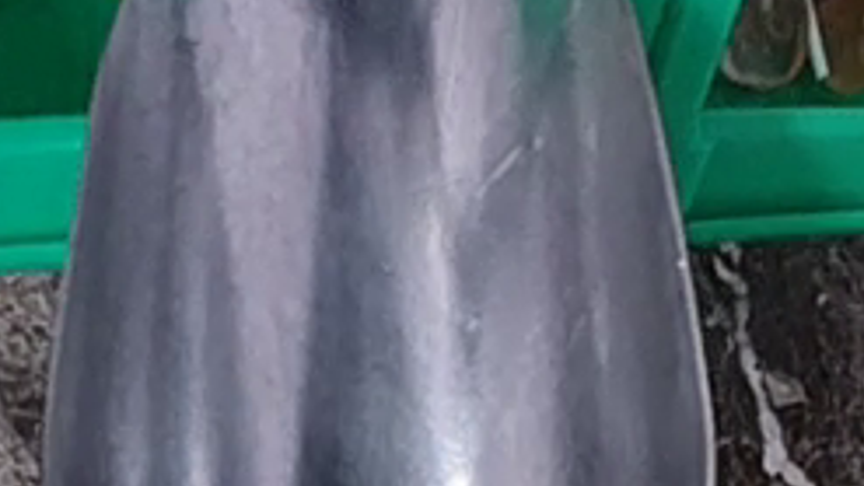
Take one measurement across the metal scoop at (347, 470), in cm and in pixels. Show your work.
Actual span ≈ 5.8 cm
Opposite edges: (47, 470), (711, 470)
Apparent span = 711 - 47 = 664 px
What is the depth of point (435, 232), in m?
0.102
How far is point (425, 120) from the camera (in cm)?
10.5
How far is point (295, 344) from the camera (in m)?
0.098
